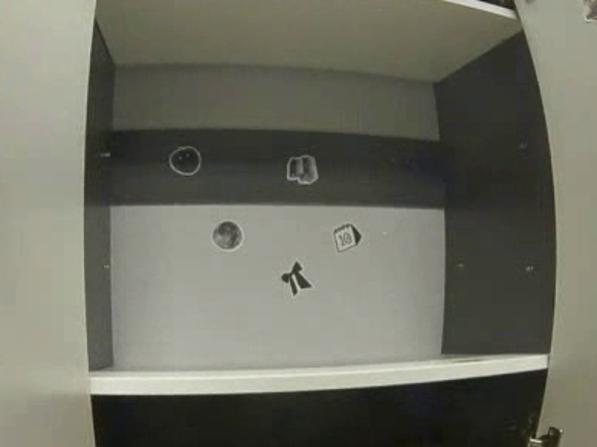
what's the real distance the cabinet at (315, 374) to the point at (390, 145)
Measure in mm. Just the number.
458
Compare the depth of the cabinet at (315, 374) and the point at (6, 337); which is closer to the camera?
point at (6, 337)
distance from camera to the point at (585, 311) in mm? Just the number.
454
How far from the camera would you say the point at (388, 54) is in mm? Just the number.
697
Depth estimate for the point at (319, 308), please. Measure in mm. Just the number.
716
